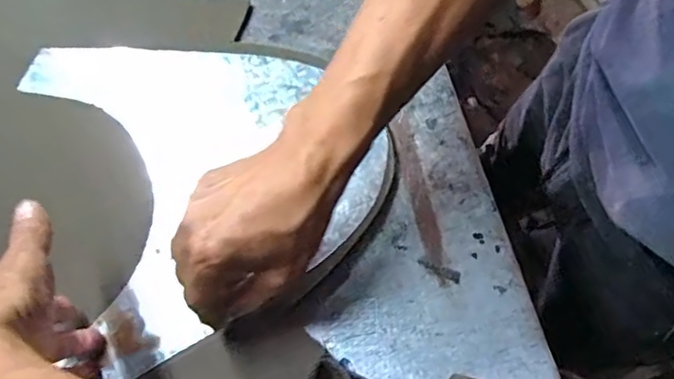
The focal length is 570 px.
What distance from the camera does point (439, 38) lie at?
329mm

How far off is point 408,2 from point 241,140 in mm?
187

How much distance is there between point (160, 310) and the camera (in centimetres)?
40.5

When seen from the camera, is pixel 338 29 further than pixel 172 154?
Yes

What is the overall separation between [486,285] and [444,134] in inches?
4.88

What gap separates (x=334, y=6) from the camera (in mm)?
507

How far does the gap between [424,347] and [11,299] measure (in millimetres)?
244

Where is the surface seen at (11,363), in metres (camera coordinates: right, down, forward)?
(-0.120, 0.064, 0.216)

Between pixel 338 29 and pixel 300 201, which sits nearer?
pixel 300 201

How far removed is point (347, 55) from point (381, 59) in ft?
0.074

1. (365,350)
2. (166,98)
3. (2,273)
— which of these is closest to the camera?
(2,273)

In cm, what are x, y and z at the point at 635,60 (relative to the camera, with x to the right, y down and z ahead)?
(18.6, -8.0, 34.6)

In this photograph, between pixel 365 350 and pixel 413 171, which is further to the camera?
pixel 413 171

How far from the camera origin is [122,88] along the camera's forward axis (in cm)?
48.5

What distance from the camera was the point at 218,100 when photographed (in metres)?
0.476

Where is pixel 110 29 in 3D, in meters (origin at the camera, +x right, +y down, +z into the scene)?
(-0.196, -0.138, 0.505)

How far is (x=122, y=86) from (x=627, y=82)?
1.272ft

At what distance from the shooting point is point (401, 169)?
43.6 centimetres

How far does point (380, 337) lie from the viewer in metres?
0.391

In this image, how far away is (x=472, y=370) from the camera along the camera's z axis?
37.0 cm

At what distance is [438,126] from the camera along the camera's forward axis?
1.475 feet

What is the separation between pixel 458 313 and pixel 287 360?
0.122 metres

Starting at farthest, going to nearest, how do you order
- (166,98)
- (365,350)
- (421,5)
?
(166,98) → (365,350) → (421,5)
